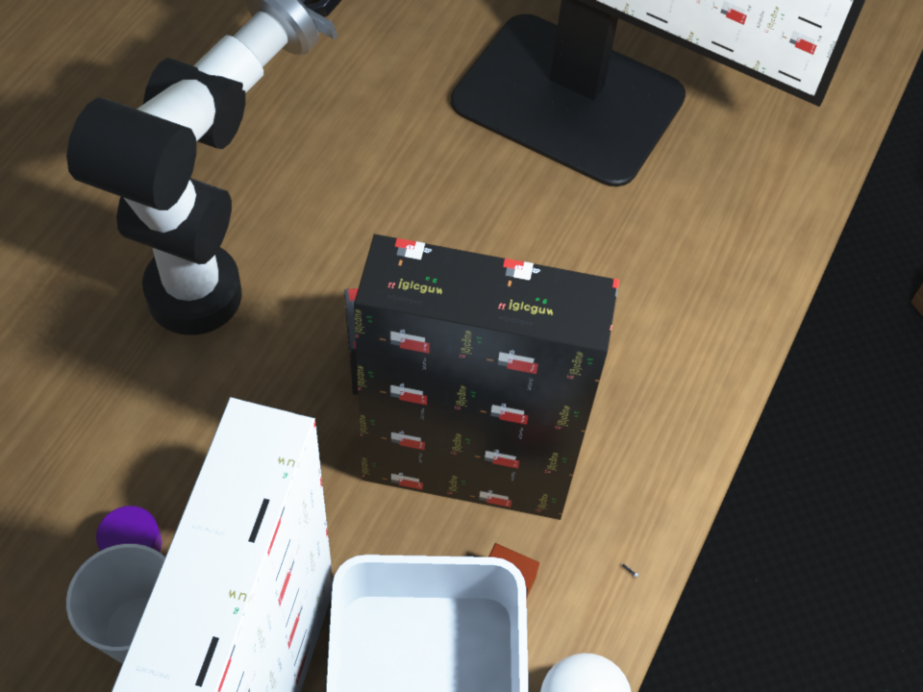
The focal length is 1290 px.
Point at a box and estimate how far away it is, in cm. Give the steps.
Position in the image: (477, 373)
Opposite edges: (356, 356), (594, 400)
Apparent span = sqrt((594 - 356)^2 + (400 - 356)^2) = 242 px
Real span: about 18.1 cm
Depth = focal length * real span / apparent span = 1290 * 18.1 / 242 = 96.5 cm
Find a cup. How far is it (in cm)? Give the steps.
Position in the image: (112, 596)
Opposite edges: (88, 642), (128, 544)
Apparent span = sqrt((128 - 88)^2 + (642 - 544)^2) = 106 px
Real span: about 8.2 cm
Depth = focal length * real span / apparent span = 1290 * 8.2 / 106 = 99.8 cm
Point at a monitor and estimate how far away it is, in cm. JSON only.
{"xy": [630, 96], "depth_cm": 140.2}
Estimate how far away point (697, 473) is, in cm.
118.3
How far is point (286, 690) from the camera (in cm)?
98.9
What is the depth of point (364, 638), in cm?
108.6
